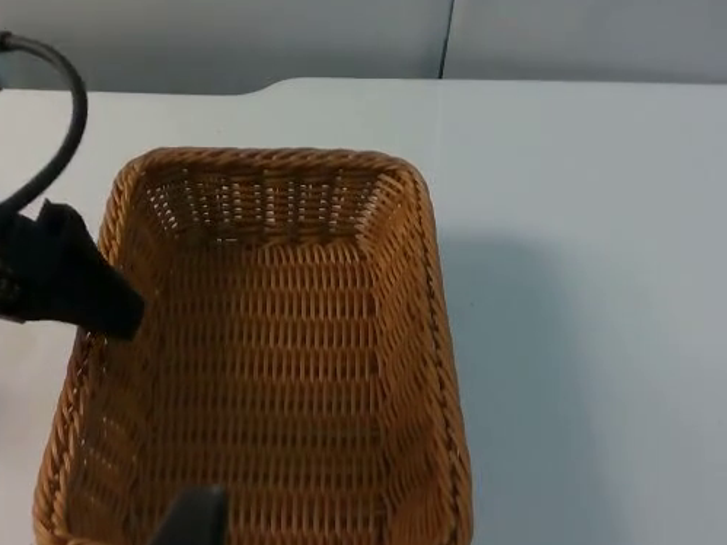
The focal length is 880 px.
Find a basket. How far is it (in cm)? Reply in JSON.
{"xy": [261, 373], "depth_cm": 53.6}
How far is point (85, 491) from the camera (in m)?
0.439
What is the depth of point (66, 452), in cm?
43.4
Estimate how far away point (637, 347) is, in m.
0.553
